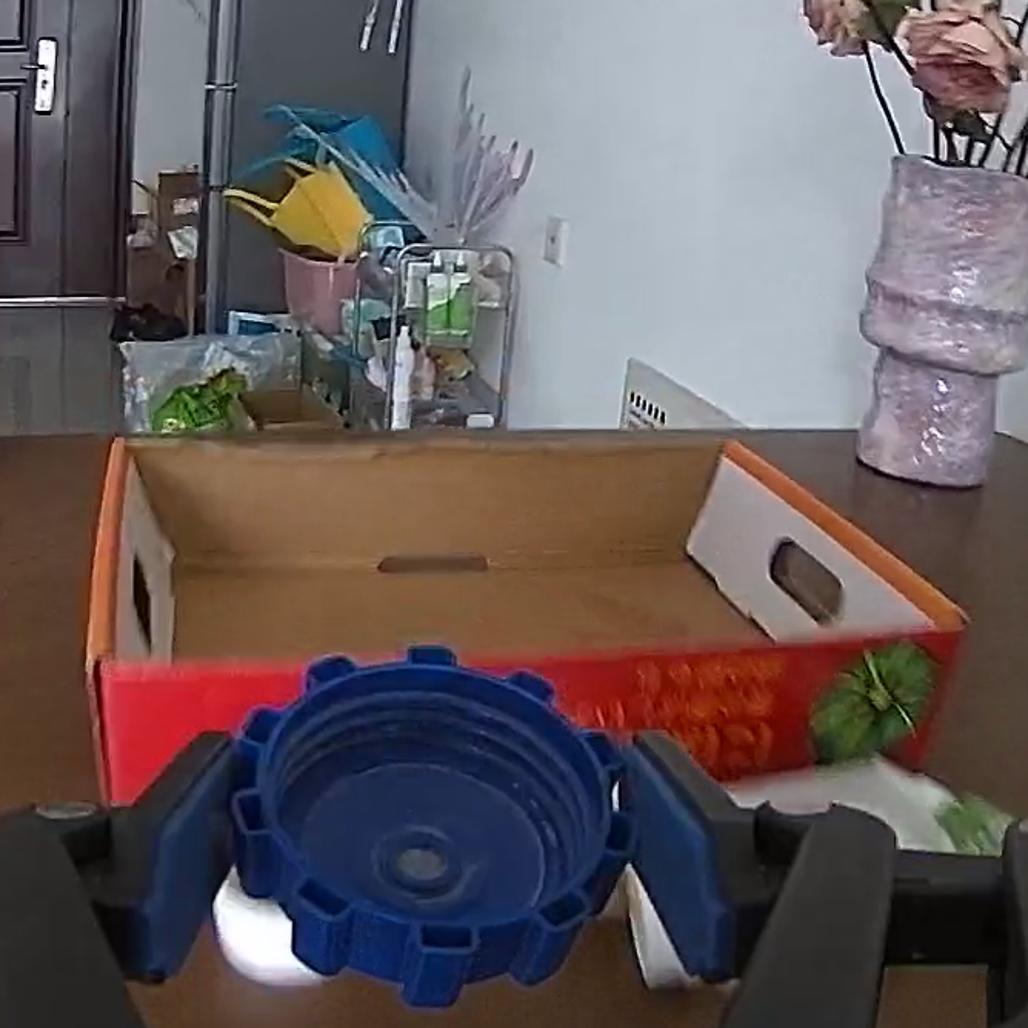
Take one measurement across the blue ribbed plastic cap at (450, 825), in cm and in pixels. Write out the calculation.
True size ~ 4.5 cm
Opposite edges: (235, 849), (615, 807)
Size in pixels = sqrt((615 - 235)**2 + (849 - 807)**2) = 382 px
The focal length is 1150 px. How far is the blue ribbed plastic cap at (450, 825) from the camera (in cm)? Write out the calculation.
Distance from the camera = focal length * true size / size in pixels = 1150 * 4.5 / 382 = 13.5 cm
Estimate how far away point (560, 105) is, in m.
2.108
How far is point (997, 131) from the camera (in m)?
0.719
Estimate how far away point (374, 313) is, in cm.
246.5
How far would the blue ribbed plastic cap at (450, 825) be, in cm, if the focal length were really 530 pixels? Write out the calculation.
Distance from the camera = focal length * true size / size in pixels = 530 * 4.5 / 382 = 6.2 cm
